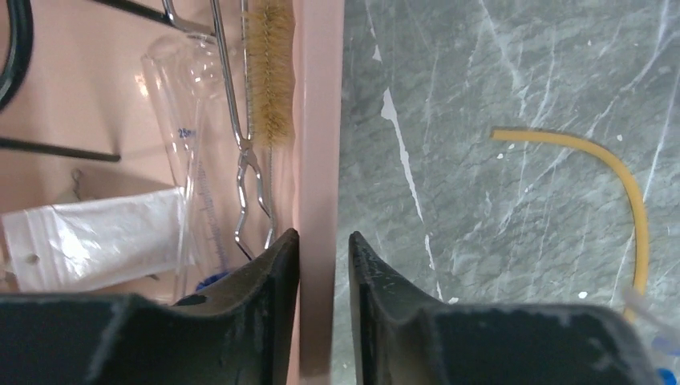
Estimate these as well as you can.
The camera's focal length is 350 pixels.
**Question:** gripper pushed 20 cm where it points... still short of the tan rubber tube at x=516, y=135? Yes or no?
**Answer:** no

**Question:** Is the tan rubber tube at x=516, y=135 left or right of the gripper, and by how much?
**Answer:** right by 13.2 cm

